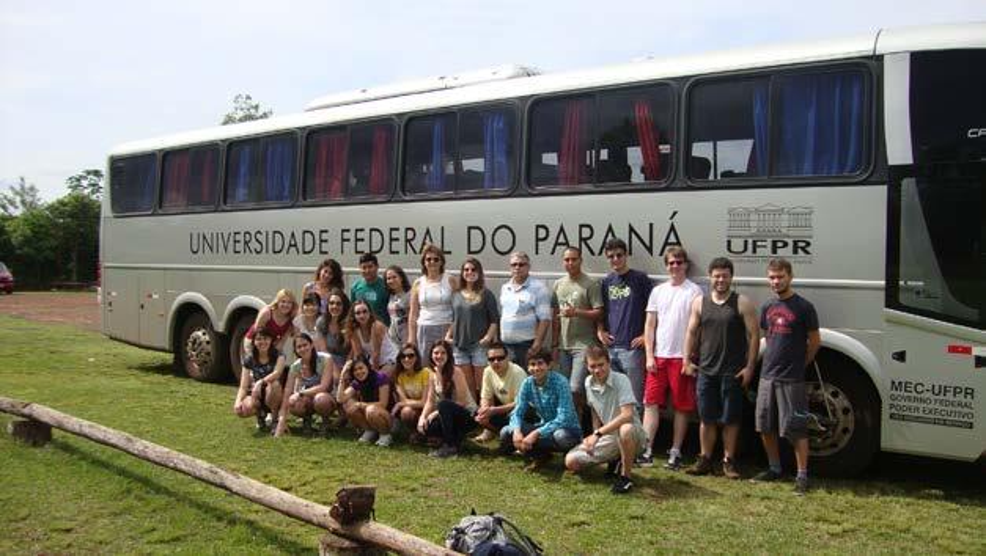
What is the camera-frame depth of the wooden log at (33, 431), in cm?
792.2
